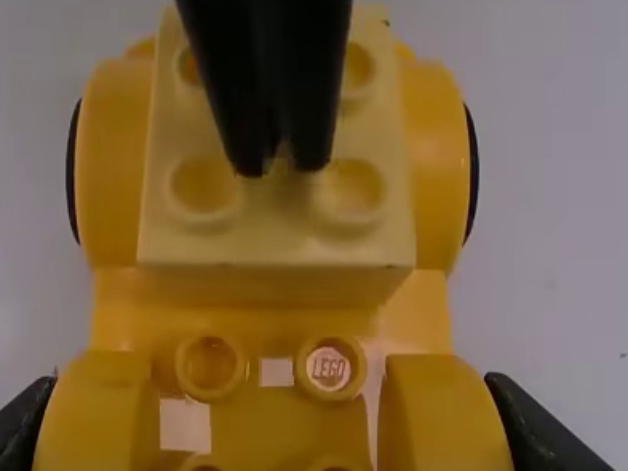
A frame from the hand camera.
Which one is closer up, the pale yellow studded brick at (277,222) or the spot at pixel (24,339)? The pale yellow studded brick at (277,222) is closer to the camera.
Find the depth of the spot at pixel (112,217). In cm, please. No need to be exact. Roughly 9 cm from the viewpoint.
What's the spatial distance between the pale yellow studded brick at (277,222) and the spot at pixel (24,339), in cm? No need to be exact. About 6 cm.
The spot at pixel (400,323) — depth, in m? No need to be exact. About 0.09 m.
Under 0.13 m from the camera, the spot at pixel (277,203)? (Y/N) Y
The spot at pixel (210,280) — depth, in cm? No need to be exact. Roughly 8 cm.
